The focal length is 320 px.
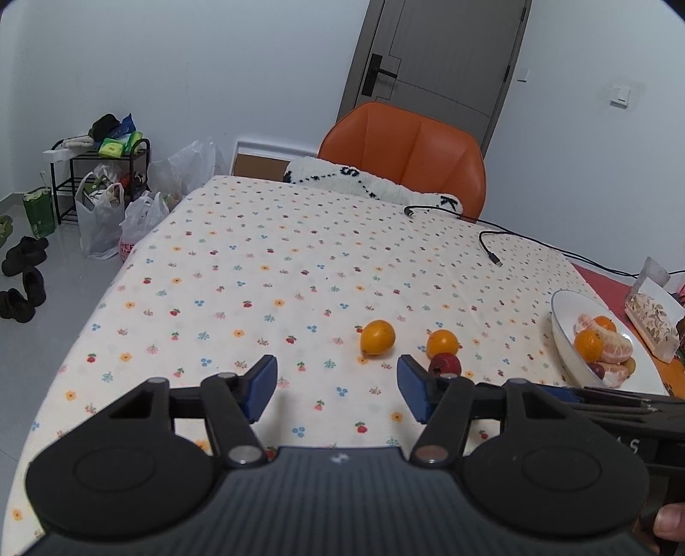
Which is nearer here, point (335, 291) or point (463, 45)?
point (335, 291)

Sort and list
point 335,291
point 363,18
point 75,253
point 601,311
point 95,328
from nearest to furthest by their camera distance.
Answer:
1. point 95,328
2. point 335,291
3. point 601,311
4. point 363,18
5. point 75,253

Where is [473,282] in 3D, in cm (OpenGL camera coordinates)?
(16.4, 0.5, -36.6)

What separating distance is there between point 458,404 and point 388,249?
305 mm

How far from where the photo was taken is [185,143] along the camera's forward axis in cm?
146.0

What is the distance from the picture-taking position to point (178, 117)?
1366 mm

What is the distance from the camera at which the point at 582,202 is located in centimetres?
95.9

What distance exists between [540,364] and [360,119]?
79.7 cm

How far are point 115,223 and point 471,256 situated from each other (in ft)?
5.059

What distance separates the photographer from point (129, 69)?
113.0cm

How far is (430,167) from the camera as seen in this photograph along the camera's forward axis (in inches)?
33.44

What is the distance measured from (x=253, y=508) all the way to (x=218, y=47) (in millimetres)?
1780

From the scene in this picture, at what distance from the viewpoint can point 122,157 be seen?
1.236 m

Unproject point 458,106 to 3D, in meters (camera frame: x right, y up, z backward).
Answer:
(0.658, 0.994, -1.475)

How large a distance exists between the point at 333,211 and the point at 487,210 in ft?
4.816

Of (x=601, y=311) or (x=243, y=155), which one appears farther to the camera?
(x=243, y=155)

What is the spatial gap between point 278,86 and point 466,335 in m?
1.571

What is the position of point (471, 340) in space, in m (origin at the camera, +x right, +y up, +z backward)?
(0.121, -0.050, -0.272)

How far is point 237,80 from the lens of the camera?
4.286 feet

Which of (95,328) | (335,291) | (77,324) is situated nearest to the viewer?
(95,328)

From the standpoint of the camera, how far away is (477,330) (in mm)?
285

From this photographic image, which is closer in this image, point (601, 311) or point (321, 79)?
point (601, 311)

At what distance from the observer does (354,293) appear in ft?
0.941
